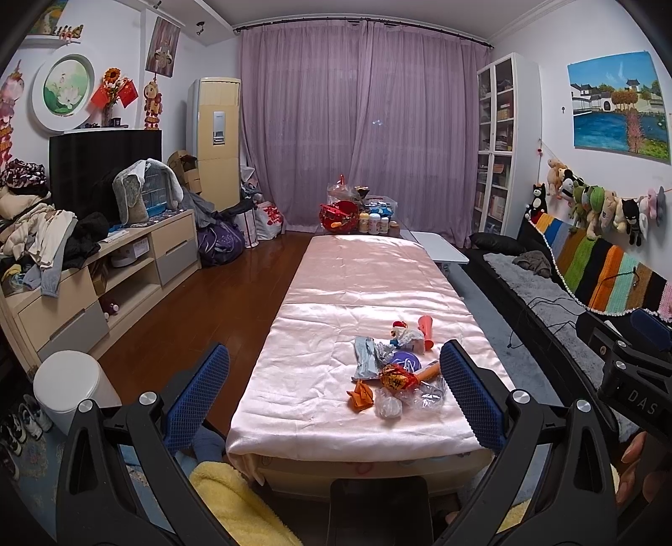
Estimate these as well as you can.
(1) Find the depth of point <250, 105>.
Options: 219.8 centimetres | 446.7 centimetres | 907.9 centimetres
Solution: 219.8 centimetres
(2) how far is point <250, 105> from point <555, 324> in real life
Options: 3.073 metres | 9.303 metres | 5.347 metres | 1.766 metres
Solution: 3.073 metres
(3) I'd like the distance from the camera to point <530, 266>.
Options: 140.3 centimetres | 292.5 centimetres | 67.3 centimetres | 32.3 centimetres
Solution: 140.3 centimetres
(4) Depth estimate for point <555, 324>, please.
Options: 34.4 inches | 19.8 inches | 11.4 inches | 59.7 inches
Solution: 34.4 inches
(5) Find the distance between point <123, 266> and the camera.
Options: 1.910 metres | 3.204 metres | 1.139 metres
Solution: 1.139 metres
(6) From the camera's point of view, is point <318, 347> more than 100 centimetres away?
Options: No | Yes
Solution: No
